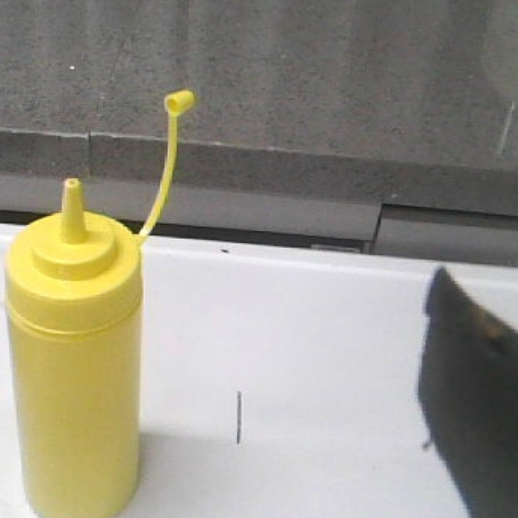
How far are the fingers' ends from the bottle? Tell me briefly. Roughly 199 millimetres.
